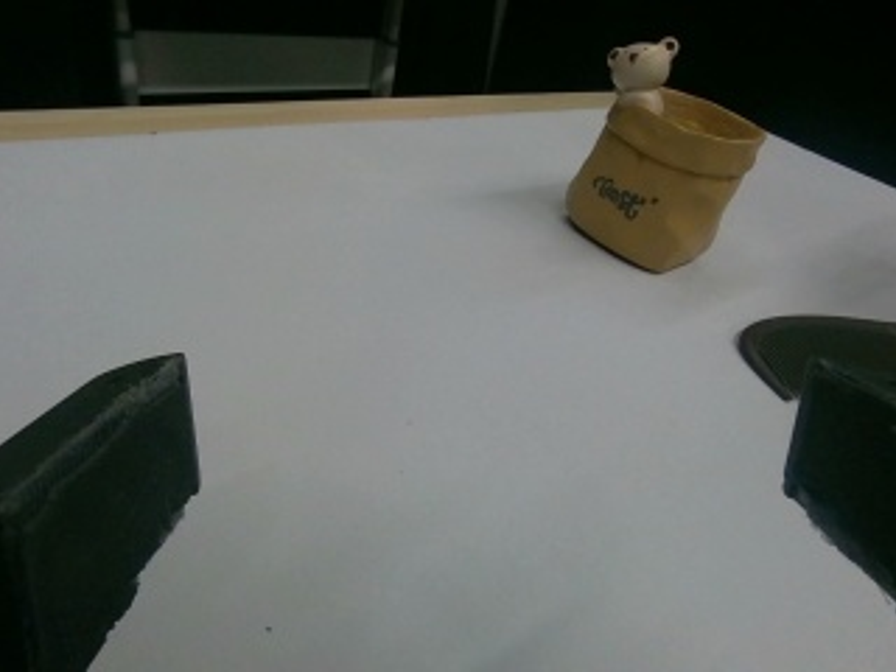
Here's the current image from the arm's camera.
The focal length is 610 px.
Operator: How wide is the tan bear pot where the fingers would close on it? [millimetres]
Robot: 74 mm
